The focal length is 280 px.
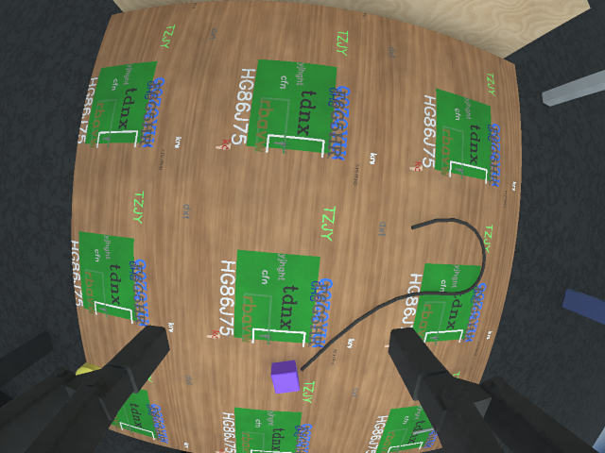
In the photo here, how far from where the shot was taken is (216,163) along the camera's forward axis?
0.375 m

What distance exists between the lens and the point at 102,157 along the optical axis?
1.184 ft

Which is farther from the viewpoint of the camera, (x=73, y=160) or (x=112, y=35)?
(x=73, y=160)

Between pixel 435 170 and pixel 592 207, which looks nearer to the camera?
pixel 435 170

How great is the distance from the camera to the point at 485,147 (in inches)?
15.62

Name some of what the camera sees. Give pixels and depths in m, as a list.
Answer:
- block (285, 377): 0.370 m

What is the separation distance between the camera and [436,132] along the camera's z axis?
0.389 m

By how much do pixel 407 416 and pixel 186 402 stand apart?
1.345 ft

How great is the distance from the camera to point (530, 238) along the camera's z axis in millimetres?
1147

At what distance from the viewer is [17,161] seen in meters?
0.946

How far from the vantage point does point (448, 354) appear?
1.395 ft

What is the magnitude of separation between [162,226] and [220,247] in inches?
3.69

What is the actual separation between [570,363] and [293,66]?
2.584 m

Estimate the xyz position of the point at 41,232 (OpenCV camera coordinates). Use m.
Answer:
(-1.302, 0.031, 0.993)

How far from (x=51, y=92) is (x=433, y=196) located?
1701 millimetres

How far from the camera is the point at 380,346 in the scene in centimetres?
41.4

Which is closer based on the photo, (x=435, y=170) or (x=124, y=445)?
(x=435, y=170)

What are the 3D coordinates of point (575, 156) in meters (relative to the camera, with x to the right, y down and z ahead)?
(1.675, -0.432, 1.134)
